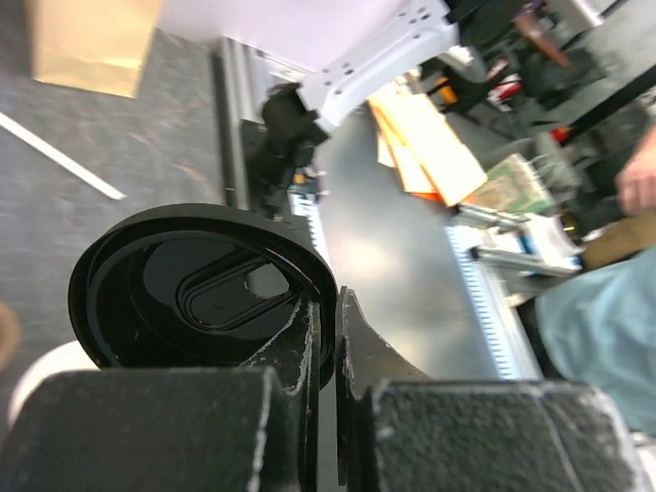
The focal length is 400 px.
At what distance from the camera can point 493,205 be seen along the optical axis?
165.5cm

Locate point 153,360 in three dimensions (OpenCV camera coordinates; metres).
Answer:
(-0.070, 0.044, 0.154)

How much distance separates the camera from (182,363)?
15.9 cm

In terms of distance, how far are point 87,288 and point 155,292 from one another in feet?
0.080

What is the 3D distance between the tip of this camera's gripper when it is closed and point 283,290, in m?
0.017

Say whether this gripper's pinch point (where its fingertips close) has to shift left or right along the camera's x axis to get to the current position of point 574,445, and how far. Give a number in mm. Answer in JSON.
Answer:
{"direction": "right", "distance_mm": 20}

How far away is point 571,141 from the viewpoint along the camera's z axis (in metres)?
3.797

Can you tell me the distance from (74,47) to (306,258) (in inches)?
19.58

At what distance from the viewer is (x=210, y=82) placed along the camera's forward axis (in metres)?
0.657

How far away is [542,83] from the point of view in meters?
3.453

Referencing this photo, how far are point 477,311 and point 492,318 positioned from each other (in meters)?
0.043

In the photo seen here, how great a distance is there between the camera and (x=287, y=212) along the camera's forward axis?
0.609m

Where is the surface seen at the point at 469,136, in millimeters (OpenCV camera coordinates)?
(1137, -924, 3348)

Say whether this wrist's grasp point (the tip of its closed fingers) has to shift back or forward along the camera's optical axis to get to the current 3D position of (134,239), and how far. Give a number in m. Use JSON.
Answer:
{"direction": "back", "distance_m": 0.029}

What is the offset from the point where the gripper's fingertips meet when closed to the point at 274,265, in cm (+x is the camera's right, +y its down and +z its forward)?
(-1.9, -1.2, -0.6)

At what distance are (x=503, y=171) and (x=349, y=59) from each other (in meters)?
1.306

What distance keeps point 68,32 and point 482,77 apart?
1599 mm

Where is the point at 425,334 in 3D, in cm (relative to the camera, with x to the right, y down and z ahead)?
(15.0, 14.3, 65.8)

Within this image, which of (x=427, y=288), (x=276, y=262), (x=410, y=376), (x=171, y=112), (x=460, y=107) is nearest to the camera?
(x=410, y=376)

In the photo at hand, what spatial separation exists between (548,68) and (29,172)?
12.965 ft

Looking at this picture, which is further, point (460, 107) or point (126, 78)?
point (460, 107)

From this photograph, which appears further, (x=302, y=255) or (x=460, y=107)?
(x=460, y=107)

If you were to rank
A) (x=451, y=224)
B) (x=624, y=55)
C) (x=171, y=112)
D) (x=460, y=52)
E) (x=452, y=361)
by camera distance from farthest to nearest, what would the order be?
(x=624, y=55) → (x=460, y=52) → (x=451, y=224) → (x=452, y=361) → (x=171, y=112)

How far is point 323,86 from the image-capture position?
49.3 centimetres

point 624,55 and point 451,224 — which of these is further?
point 624,55

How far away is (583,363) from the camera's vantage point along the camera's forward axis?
2.962 feet

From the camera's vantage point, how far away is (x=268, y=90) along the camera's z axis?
0.730m
